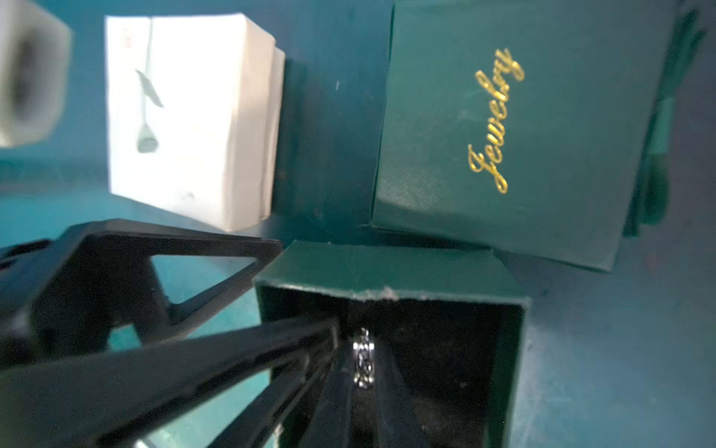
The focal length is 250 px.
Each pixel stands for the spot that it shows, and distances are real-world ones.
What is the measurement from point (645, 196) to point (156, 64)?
8.08 inches

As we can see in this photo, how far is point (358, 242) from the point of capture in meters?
0.13

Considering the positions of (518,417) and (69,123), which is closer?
(518,417)

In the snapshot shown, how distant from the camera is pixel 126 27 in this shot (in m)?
0.12

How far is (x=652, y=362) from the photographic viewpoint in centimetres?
9.6

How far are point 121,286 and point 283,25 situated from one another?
138 mm

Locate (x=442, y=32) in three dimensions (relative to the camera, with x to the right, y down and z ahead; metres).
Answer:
(0.031, -0.062, 0.091)

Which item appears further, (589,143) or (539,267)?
(539,267)

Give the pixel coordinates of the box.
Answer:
[387,270]

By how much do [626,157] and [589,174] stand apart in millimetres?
10

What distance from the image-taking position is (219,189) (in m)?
0.12

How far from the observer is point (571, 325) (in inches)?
4.10

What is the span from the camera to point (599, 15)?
3.01 inches

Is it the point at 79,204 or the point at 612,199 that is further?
the point at 79,204

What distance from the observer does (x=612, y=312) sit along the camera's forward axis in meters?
0.10

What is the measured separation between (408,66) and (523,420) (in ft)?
0.50

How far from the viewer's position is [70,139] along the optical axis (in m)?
0.21

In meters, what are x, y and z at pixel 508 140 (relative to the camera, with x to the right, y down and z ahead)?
(0.053, -0.025, 0.087)
